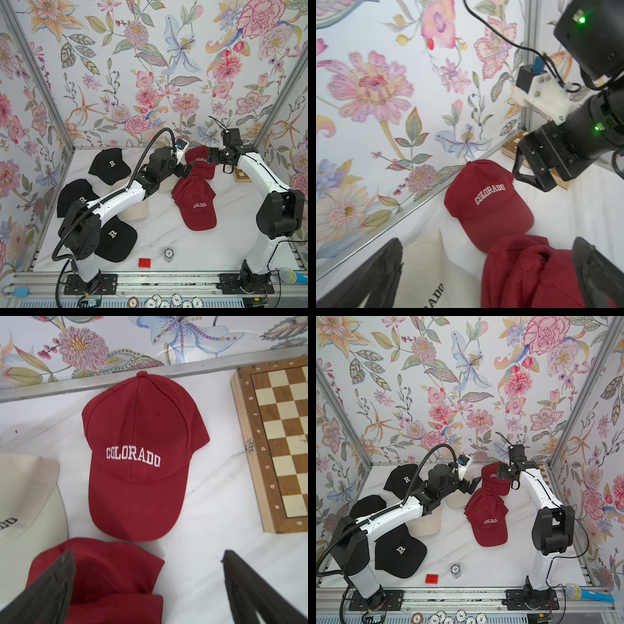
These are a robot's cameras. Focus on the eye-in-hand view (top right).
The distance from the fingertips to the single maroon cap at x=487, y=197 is 0.313 m.
